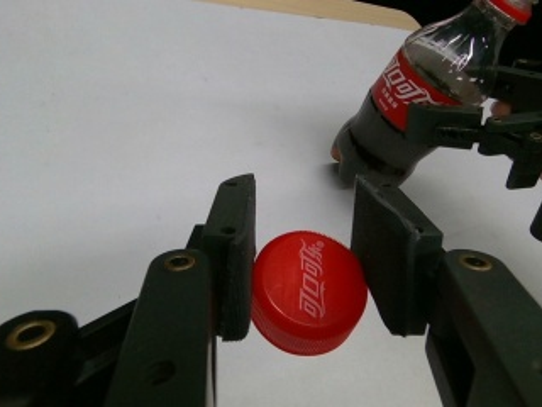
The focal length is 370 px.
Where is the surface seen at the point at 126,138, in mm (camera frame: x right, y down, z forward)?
(-91, -41, 233)

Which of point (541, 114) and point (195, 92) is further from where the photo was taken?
point (195, 92)

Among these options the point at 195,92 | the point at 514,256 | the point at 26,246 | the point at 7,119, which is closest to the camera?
the point at 26,246

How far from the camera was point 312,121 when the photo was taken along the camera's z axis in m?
0.32

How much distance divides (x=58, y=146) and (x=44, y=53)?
0.07 m

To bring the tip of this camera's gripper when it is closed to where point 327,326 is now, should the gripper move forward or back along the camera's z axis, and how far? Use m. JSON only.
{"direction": "back", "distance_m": 0.026}

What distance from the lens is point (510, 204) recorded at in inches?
15.14

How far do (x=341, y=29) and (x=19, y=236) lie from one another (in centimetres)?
38.0

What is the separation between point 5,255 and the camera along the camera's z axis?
17.4 cm

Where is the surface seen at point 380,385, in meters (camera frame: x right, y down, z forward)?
(0.065, 0.109, 0.216)

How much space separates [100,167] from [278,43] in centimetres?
21.7

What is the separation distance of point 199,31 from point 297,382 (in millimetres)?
278

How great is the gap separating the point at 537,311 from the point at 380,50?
0.43m

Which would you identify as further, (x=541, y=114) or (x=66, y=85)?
(x=66, y=85)

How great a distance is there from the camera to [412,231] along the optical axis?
0.08 meters

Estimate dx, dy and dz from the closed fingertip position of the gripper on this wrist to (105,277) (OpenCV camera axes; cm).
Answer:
(-9.6, 3.5, 7.6)

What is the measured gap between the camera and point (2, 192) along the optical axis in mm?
188

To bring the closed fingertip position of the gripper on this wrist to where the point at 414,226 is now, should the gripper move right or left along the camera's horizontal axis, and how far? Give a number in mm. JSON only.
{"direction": "right", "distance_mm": 19}

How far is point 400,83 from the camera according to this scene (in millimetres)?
234

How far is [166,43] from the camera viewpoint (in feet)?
0.95

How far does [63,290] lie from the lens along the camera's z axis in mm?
177

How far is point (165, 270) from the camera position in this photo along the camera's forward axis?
0.07 m

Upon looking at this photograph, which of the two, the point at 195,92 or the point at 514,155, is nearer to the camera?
the point at 514,155

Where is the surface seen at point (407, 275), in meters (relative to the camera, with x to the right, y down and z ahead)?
(0.030, 0.016, 0.079)

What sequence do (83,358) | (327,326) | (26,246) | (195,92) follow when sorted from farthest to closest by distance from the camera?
(195,92), (26,246), (327,326), (83,358)

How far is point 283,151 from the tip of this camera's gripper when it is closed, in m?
0.18

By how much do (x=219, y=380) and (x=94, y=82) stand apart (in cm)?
20.0
